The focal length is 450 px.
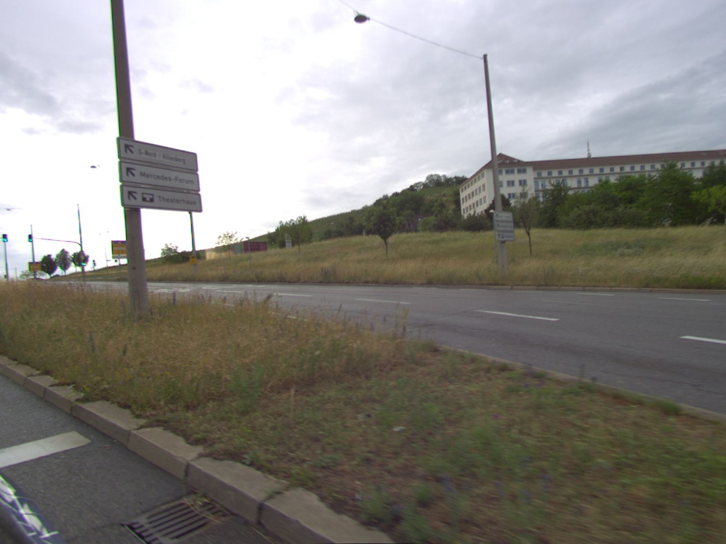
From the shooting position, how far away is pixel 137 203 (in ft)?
34.2

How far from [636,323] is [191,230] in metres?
44.1

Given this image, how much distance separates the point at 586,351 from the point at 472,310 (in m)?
5.19

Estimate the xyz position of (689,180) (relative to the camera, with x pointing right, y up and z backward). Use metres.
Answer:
(42.97, 11.74, -58.66)

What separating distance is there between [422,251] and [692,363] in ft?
135

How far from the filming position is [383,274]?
2741 centimetres

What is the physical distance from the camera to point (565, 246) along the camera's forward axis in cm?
3790

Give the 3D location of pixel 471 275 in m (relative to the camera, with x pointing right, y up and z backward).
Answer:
(5.77, -0.19, -23.94)

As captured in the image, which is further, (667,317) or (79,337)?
(667,317)

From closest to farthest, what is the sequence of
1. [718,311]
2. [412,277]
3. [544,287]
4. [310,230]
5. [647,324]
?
[647,324]
[718,311]
[544,287]
[412,277]
[310,230]

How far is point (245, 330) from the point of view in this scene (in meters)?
8.20

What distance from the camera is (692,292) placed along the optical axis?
1587 cm

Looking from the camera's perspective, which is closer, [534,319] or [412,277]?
[534,319]

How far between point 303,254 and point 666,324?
49979 millimetres

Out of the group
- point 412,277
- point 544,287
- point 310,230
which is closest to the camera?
point 544,287

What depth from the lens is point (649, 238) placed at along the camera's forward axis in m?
33.2

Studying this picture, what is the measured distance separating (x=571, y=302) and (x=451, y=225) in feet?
166

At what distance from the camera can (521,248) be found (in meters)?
39.8

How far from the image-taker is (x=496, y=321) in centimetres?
996

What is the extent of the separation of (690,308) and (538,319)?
4.14 m

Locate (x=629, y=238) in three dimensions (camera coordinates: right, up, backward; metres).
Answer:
(22.85, 2.81, -38.35)

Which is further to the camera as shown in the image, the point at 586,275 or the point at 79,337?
the point at 586,275

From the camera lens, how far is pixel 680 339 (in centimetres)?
727
